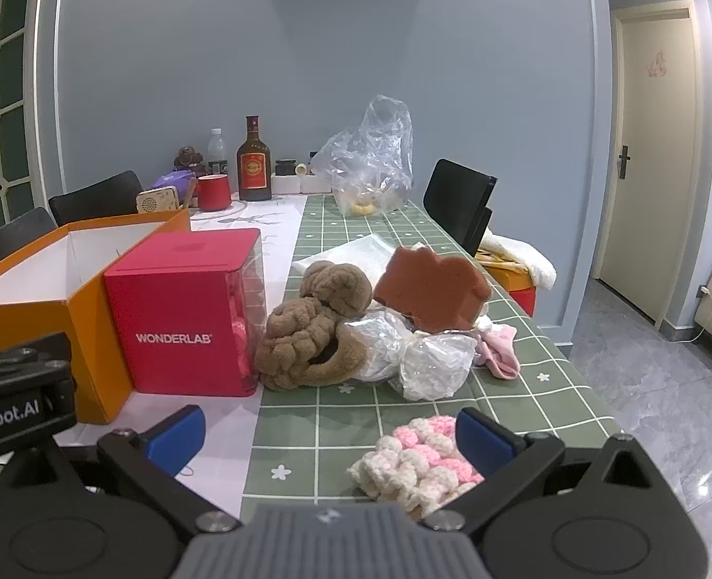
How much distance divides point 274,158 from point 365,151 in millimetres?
353

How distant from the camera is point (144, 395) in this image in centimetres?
30.3

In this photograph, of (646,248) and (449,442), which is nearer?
(449,442)

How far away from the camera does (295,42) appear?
1.053 metres

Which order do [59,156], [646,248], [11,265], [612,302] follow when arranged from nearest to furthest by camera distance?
1. [11,265]
2. [59,156]
3. [646,248]
4. [612,302]

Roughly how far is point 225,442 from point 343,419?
0.308 ft

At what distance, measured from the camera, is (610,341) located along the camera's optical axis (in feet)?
5.950

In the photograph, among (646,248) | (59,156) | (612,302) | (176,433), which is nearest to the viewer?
(176,433)

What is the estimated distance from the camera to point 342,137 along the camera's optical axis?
98.3 cm

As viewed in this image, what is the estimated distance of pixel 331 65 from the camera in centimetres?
109.9

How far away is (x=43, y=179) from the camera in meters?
1.095

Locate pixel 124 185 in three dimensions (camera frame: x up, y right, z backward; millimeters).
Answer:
(323, -677, -981)

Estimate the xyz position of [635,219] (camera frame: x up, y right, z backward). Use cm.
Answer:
(52.1, 195.9, -218.0)

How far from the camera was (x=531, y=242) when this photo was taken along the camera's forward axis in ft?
4.649

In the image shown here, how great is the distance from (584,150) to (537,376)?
1.337 m

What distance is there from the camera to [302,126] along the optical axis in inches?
46.16

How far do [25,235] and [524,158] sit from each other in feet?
4.909

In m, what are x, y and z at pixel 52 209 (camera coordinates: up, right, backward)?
(0.198, -0.677, -0.670)

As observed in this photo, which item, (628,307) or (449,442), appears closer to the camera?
(449,442)

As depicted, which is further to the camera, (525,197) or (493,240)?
(525,197)

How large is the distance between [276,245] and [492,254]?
27.01 inches

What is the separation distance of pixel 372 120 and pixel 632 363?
1706 millimetres

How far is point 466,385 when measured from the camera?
33.9 centimetres
